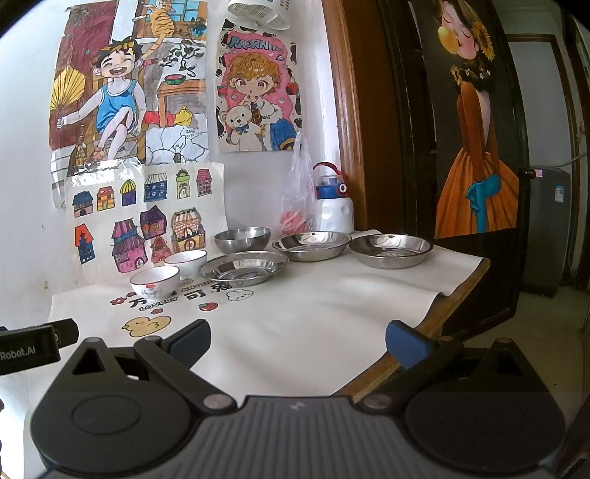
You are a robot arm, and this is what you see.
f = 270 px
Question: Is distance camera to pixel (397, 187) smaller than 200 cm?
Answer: yes

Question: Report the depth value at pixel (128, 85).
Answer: around 41.7 cm

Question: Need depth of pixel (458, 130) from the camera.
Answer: around 82.9 cm

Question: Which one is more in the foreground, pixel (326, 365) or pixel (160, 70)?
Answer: pixel (326, 365)

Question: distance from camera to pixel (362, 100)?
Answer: around 66.6 cm

